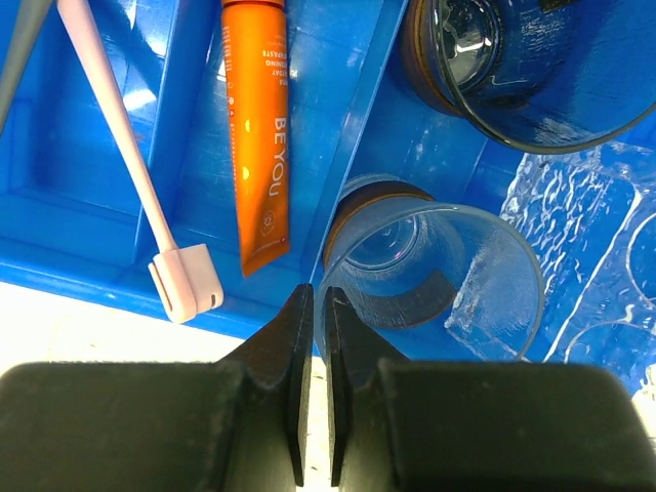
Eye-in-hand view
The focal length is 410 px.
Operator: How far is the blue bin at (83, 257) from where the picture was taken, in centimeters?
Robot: 17 centimeters
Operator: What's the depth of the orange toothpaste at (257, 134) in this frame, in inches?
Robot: 8 inches
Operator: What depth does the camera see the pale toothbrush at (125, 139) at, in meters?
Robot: 0.17 meters
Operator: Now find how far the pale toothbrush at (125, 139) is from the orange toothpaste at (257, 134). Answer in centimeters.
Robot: 6 centimeters
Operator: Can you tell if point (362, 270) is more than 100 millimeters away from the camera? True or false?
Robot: True
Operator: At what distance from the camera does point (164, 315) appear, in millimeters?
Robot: 169 millimeters
